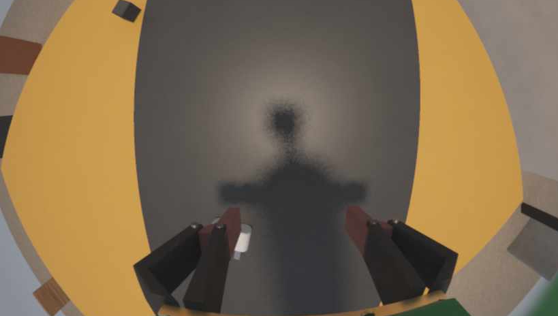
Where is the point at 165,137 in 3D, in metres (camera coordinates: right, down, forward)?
(-0.122, -0.022, 0.214)

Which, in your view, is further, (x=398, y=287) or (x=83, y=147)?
(x=83, y=147)

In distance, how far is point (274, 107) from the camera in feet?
0.676

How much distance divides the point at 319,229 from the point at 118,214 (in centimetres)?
26.0

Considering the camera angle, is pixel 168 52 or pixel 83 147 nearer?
pixel 168 52

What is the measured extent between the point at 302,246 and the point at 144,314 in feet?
1.065

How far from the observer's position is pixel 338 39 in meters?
0.193

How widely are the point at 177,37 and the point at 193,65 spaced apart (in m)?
0.041

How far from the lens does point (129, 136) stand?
0.216 metres

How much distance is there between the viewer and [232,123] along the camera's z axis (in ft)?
0.687

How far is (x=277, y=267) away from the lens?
236mm

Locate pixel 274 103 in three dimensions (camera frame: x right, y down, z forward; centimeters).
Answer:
(-0.5, -5.2, 20.5)

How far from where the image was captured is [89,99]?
0.209 meters

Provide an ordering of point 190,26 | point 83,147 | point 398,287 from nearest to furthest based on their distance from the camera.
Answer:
1. point 398,287
2. point 190,26
3. point 83,147

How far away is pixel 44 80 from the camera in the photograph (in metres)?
0.204

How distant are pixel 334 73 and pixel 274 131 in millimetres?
82

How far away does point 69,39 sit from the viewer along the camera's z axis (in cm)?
19.3
